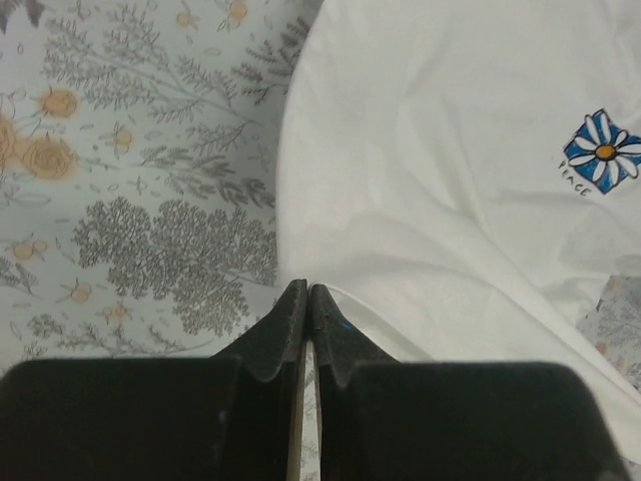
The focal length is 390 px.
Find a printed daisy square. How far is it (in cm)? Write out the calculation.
Position in the image: (604, 154)
Edges: (586, 180), (624, 129)
Span in the image = sqrt((624 - 586)^2 + (180 - 129)^2) = 64 px
True span: about 6.8 cm
Depth = focal length * true span / span in the image = 390 * 6.8 / 64 = 41.4 cm
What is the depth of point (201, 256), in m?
0.31
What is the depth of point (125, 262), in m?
0.29
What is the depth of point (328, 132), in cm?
29.6
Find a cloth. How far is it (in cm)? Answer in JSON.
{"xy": [459, 182], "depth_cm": 35.9}
